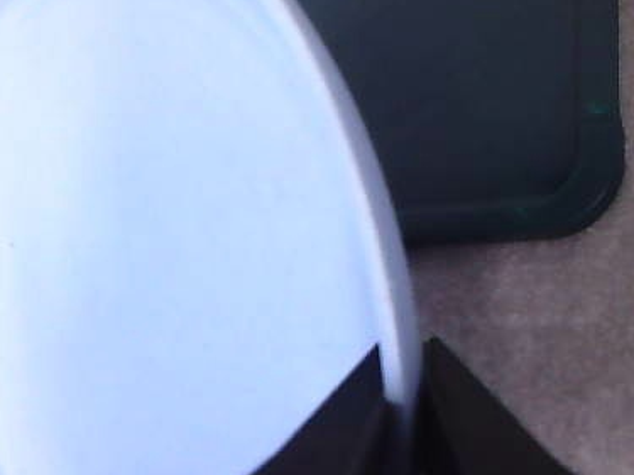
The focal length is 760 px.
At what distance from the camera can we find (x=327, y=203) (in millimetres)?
134

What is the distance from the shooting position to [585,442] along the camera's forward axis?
0.215 metres

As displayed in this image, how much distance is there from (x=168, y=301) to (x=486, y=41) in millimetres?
151

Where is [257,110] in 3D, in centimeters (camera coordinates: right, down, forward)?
(-1.1, -2.4, 14.4)

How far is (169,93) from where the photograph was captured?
0.541ft

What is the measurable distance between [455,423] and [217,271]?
0.081 metres

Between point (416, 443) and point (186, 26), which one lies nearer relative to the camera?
point (416, 443)

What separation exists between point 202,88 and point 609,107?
0.447ft

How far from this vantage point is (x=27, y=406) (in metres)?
0.223

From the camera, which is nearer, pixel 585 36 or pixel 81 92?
pixel 81 92

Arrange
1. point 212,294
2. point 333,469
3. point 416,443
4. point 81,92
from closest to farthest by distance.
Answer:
1. point 333,469
2. point 416,443
3. point 212,294
4. point 81,92

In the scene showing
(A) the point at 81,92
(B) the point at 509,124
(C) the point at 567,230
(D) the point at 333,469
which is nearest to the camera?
(D) the point at 333,469

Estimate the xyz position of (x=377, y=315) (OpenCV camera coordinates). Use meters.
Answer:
(0.008, 0.010, 0.101)

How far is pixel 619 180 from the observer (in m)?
0.224

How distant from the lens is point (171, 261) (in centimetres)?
17.5

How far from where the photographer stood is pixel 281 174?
0.143 m

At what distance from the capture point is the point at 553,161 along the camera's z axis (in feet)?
0.779

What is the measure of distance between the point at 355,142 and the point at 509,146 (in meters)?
0.161

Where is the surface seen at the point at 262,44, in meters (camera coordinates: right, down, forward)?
(-0.010, -0.035, 0.138)

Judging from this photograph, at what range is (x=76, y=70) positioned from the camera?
187 millimetres

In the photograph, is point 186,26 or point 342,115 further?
point 186,26

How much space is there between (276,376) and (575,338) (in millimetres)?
110

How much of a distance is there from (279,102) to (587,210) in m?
0.126
